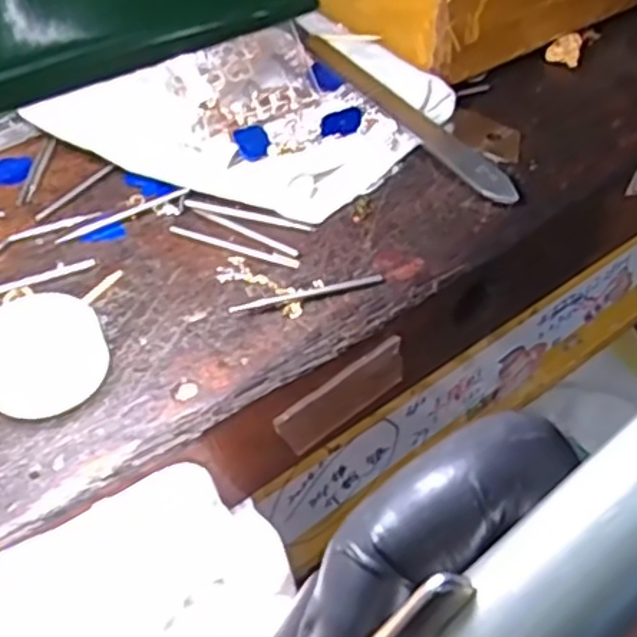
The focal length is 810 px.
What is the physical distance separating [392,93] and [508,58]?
49 millimetres

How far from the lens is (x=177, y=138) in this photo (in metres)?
0.281

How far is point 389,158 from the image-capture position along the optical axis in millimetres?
269

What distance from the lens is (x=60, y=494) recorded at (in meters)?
0.193

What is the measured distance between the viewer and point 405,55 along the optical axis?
0.290m

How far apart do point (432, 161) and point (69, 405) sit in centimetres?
13.9

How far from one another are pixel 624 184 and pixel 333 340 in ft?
0.402

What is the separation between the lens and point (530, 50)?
0.992ft

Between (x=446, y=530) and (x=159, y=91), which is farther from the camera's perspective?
(x=159, y=91)

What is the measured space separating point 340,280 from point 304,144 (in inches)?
2.45

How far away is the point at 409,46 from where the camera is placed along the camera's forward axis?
288 millimetres

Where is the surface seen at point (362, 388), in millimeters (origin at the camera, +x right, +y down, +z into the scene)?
(13, 21, 239)

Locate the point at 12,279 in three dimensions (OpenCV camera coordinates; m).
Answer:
(-0.090, -0.011, 0.245)

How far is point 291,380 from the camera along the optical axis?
0.714 ft

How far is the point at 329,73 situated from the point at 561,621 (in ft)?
0.776

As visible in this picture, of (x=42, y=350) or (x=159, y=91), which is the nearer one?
(x=42, y=350)

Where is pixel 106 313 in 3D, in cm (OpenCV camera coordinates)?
(-6.0, -0.1, 23.3)

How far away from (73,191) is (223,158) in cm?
4.9

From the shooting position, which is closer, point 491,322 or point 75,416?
point 75,416

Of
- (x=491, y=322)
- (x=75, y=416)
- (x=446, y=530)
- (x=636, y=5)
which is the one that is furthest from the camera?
(x=636, y=5)

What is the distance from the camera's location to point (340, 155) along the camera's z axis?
10.52 inches

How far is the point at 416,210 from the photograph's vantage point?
25.5 centimetres

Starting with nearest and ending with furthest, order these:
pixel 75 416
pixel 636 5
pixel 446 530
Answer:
pixel 446 530 → pixel 75 416 → pixel 636 5
